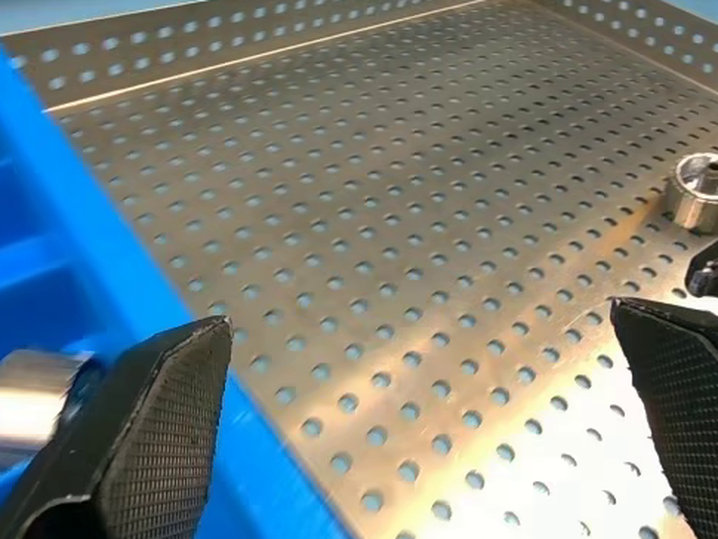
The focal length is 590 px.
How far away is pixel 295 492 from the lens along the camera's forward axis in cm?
11.1

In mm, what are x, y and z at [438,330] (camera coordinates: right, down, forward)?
(32, 24, 229)

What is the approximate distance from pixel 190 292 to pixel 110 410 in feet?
0.54

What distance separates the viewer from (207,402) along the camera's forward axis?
0.09 metres

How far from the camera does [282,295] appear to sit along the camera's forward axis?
0.23m

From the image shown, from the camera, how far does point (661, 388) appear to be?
90 millimetres

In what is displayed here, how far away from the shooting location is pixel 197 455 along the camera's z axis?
0.09m

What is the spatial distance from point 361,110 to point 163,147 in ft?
0.37

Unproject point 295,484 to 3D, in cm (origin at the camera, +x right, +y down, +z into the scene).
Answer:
(-1.2, 4.1, 11.2)

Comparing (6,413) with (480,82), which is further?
(480,82)

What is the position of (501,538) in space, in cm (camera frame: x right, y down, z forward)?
(4.3, 8.1, 17.5)

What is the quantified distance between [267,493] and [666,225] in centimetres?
25.4

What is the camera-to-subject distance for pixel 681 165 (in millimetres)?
284

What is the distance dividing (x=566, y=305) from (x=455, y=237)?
0.06 m

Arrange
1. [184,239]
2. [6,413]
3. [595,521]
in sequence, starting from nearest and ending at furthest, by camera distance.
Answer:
[6,413] < [595,521] < [184,239]

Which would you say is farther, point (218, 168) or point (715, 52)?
point (715, 52)

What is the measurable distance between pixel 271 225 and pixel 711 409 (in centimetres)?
20.8

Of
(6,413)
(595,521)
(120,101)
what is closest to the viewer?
(6,413)

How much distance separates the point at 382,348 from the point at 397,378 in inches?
0.54

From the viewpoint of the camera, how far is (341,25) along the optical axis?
39.0 cm

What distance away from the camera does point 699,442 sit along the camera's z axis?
0.08m

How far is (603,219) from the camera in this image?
11.21 inches

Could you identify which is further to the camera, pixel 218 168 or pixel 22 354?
pixel 218 168
